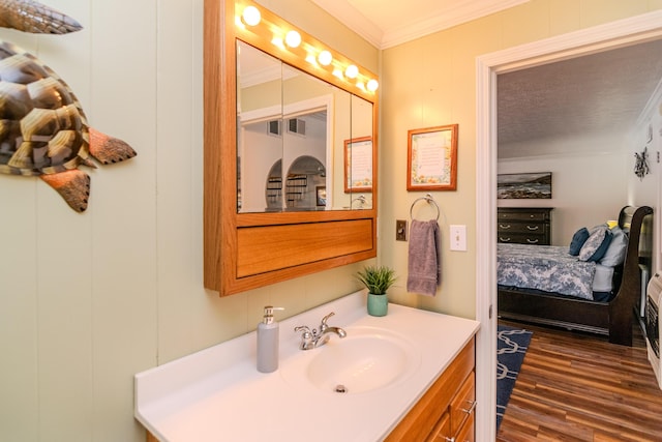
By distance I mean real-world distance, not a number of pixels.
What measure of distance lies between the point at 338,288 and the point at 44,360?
1089 millimetres

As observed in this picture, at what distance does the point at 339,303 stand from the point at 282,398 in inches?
25.6

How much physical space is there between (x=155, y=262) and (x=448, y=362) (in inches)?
39.0

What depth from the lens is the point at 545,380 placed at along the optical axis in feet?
8.62

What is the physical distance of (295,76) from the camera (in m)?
1.27

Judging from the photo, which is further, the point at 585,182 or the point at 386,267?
the point at 585,182

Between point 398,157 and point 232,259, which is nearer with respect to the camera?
point 232,259

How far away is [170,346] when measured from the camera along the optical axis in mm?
956

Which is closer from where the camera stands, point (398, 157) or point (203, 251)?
point (203, 251)

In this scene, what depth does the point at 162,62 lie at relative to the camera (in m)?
0.93

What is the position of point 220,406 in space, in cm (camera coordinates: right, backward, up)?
(-29, -91, -49)

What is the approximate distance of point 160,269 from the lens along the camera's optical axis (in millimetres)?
928

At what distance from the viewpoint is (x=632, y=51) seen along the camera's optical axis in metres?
2.28

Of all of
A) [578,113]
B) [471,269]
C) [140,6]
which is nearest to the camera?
[140,6]

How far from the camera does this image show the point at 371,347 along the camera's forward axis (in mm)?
1416

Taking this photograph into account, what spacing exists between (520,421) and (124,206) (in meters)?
2.48

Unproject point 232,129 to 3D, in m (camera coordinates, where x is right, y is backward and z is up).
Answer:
(-0.29, -1.00, 0.27)

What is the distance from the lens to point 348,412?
877 mm

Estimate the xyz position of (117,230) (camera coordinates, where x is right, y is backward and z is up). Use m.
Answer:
(-0.52, -0.84, -0.02)

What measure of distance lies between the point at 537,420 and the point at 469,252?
1.39 m

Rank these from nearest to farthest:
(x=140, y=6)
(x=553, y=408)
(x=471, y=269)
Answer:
1. (x=140, y=6)
2. (x=471, y=269)
3. (x=553, y=408)

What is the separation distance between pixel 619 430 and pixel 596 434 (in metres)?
0.16

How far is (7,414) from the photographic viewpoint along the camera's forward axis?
690mm
